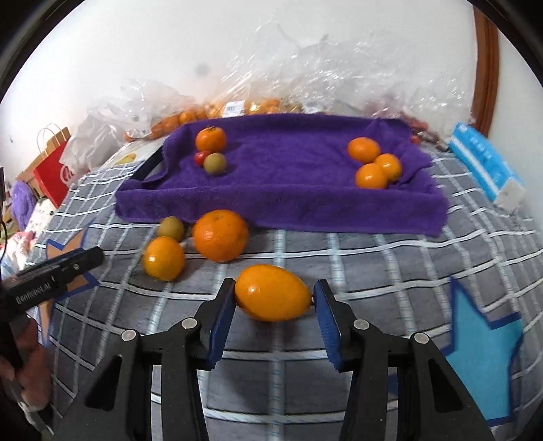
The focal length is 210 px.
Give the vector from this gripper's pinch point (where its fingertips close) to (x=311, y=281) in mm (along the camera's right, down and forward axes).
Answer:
(23, -3, 9)

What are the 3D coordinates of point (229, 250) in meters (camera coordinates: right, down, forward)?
(-0.032, 0.013, 0.143)

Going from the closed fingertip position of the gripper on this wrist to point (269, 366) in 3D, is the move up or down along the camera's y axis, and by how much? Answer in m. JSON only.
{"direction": "down", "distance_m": 0.038}

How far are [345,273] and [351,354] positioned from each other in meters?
0.082

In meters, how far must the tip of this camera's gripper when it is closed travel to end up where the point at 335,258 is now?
0.051

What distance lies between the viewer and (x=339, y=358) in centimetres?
6.2

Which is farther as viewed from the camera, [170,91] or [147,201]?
[170,91]

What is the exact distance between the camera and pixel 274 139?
0.952 feet

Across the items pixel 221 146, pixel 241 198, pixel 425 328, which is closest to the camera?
pixel 425 328

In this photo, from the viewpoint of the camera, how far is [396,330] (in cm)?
10.5

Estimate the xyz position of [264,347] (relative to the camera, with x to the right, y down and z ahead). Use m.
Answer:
(-0.007, 0.067, 0.107)

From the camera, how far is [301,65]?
0.318 metres

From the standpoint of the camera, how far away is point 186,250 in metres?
0.162

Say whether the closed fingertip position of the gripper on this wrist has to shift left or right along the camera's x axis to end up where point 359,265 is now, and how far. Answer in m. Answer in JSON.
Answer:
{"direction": "right", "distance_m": 0.060}

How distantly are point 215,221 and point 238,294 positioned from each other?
0.205 ft

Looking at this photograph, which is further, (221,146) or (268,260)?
(221,146)

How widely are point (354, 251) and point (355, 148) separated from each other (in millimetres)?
135

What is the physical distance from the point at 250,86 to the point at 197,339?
442 millimetres

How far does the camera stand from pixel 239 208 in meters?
0.161

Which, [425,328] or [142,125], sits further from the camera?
[142,125]

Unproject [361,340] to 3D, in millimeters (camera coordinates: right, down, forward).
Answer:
(32, 41, 66)

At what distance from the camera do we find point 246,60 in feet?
1.042

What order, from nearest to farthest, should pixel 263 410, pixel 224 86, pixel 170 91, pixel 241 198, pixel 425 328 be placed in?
1. pixel 263 410
2. pixel 425 328
3. pixel 241 198
4. pixel 170 91
5. pixel 224 86

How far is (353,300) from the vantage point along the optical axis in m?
0.125

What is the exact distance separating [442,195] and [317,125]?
0.215 metres

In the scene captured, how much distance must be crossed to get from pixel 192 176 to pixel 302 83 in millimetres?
280

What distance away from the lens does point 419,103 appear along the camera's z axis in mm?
306
